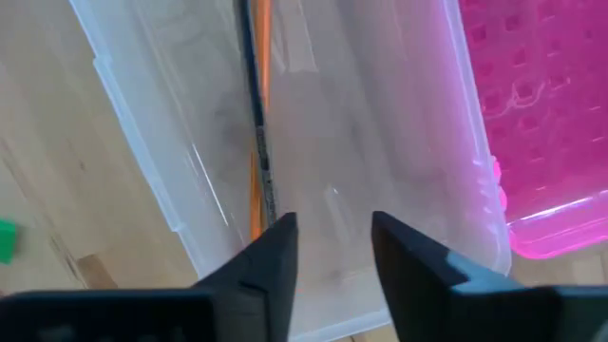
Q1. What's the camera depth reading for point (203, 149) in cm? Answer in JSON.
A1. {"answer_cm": 15.9}

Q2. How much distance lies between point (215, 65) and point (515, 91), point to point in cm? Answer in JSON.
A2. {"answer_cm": 15.3}

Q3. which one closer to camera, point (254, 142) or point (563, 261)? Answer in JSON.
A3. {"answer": "point (254, 142)"}

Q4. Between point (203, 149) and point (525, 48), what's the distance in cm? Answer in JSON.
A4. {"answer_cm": 17.1}

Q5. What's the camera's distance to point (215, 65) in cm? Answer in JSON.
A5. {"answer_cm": 15.2}

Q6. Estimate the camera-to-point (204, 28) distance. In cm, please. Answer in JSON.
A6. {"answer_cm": 14.8}

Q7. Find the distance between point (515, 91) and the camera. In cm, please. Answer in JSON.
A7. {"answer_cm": 15.8}

